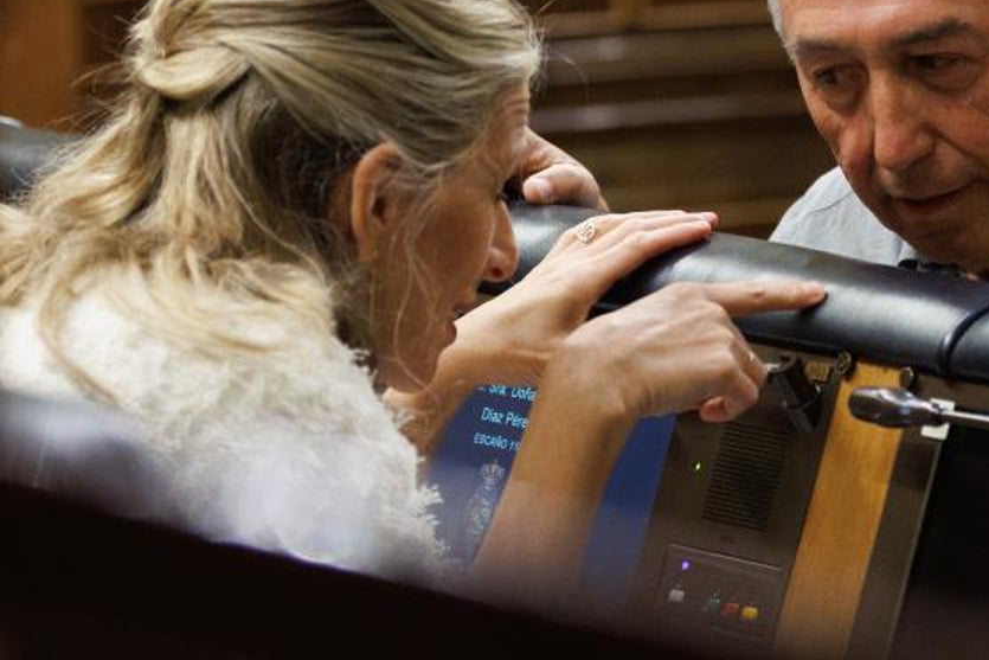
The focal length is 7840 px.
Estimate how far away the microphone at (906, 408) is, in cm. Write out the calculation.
Edge pixels: (847, 398), (947, 421)
Physical span parallel to the image plane ≈ 5.5 cm
Apparent span = √((947 − 847)² + (421 − 398)²) = 103 px
Depth = focal length × physical span / apparent span = 7840 × 5.5 / 103 = 418.6 cm
